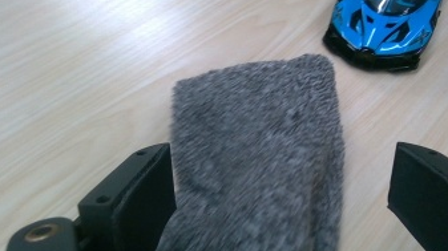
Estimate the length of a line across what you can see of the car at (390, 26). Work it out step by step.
Physical size ≈ 6.7 cm
Endpoints: (329, 26), (434, 26)
Apparent size = 434 - 329 = 105 px
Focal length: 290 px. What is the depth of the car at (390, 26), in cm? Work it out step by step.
Depth = focal length · physical size / apparent size = 290 · 6.7 / 105 = 18.5 cm
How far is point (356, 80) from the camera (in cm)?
19.5
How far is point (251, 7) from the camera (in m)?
0.237
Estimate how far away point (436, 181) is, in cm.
7.4
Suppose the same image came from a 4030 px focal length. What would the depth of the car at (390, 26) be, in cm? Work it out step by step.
Depth = focal length · physical size / apparent size = 4030 · 6.7 / 105 = 257.2 cm
